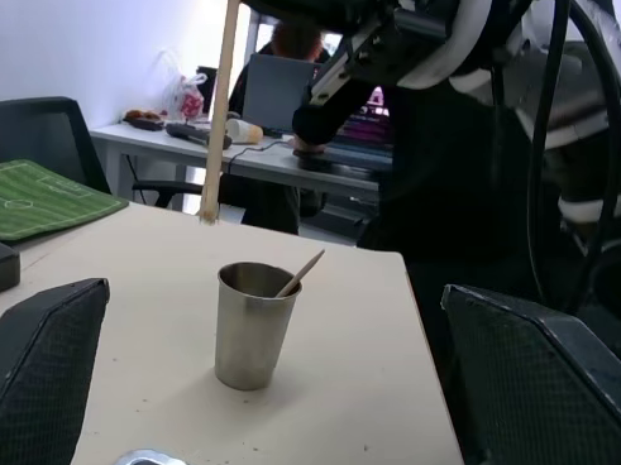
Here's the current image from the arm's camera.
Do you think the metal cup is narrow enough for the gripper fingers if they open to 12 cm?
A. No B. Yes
B
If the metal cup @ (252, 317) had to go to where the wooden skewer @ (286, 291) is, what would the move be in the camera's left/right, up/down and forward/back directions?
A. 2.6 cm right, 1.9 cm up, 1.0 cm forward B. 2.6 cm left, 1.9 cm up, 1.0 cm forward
A
